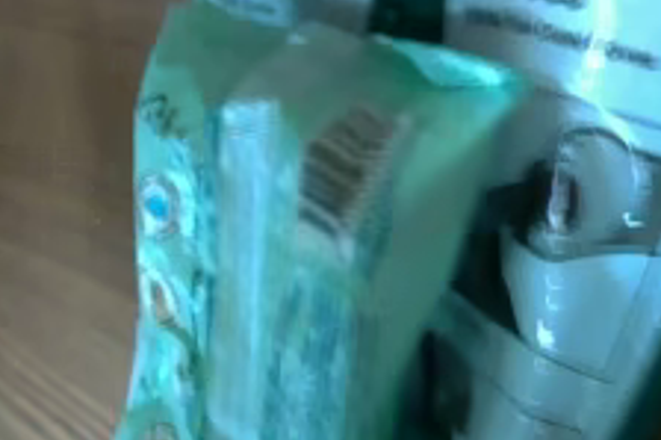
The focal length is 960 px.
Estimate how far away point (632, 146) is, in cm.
14.1
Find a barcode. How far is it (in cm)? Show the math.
Pixel: (349, 149)
Edges: (315, 227), (367, 111)
Span in pixels = √((367 - 315)² + (227 - 111)²) = 127 px
Physical span ≈ 2.1 cm
Distance from the camera = focal length × physical span / span in pixels = 960 × 2.1 / 127 = 15.9 cm
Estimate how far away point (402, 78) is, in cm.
15.9
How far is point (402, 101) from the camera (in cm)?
15.5
